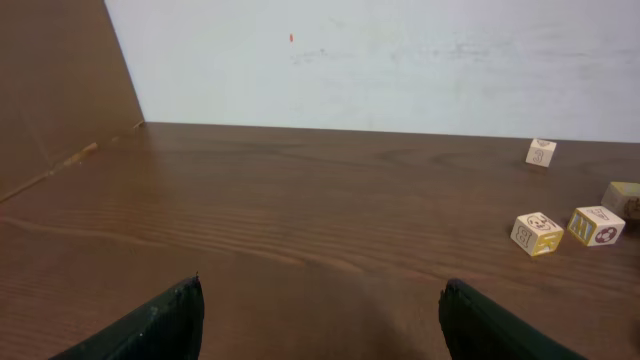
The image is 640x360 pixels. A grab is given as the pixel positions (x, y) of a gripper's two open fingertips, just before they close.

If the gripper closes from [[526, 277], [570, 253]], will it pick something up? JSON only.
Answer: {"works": false, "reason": "slips"}

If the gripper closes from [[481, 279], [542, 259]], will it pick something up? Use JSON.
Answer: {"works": false, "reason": "finger_hits_object"}

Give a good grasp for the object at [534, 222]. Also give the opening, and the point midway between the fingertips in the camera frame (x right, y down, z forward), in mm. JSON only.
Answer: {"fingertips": [[506, 225], [567, 253]], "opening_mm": 60, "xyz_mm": [226, 61, 342]}

